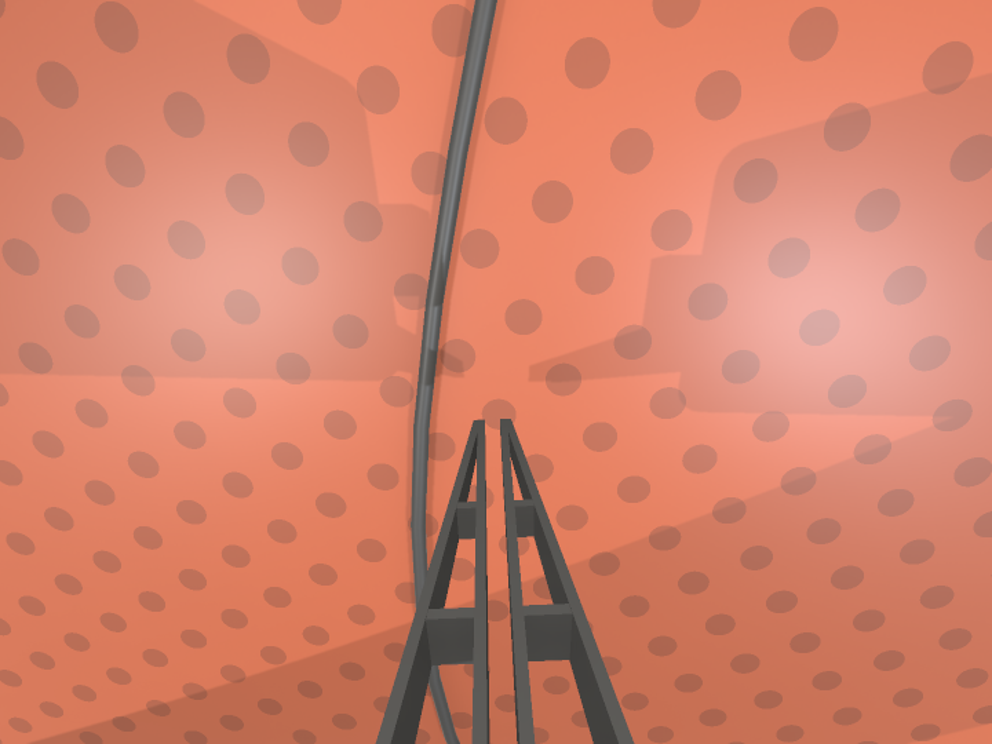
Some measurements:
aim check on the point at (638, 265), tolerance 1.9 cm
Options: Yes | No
No
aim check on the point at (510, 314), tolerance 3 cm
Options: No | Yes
Yes
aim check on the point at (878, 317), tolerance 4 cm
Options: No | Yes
No
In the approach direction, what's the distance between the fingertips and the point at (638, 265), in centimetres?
1.9 cm.
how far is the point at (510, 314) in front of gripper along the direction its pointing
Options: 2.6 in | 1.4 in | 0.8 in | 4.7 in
0.8 in
